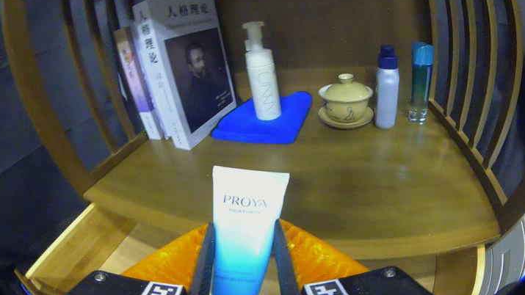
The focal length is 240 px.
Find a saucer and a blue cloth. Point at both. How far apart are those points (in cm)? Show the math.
Saucer: at (327, 119), depth ≈ 35.5 cm
Blue cloth: at (239, 127), depth ≈ 37.8 cm
Gap in the image plane ≈ 13.7 cm
Depth gap = 37.8 − 35.5 = 2.3 cm
Total distance = √(gap in the image plane² + depth gap²) = √(13.7² + 2.3²) = 13.9 cm
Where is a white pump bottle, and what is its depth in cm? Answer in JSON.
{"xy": [262, 79], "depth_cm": 36.7}
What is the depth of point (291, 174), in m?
0.281
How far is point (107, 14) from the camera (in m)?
0.328
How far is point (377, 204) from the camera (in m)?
0.204
